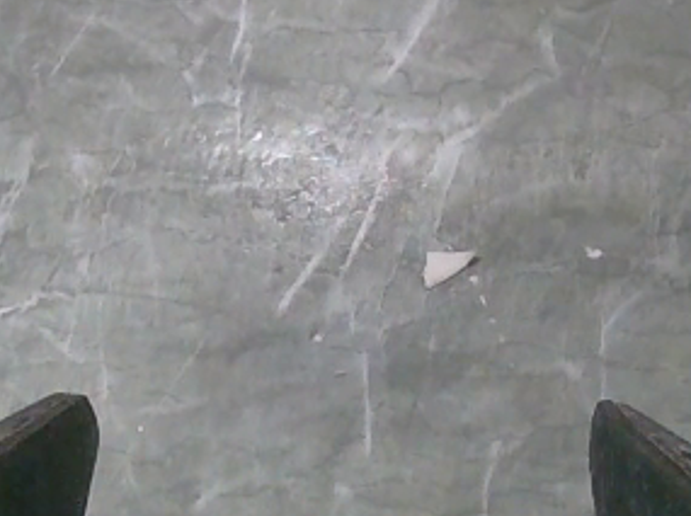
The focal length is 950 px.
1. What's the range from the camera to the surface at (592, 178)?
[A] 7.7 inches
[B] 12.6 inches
A
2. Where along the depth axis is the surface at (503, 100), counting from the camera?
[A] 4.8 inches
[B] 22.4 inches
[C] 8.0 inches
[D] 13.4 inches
C
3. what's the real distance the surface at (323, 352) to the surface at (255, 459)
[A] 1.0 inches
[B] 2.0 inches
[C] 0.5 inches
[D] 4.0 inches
A
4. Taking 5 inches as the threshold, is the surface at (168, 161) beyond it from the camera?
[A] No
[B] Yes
B
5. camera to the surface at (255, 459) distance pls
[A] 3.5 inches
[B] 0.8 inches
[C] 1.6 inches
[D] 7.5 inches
D
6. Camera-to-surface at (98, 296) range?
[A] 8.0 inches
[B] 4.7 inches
A
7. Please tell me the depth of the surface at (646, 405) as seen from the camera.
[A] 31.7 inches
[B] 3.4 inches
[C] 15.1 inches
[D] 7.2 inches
D
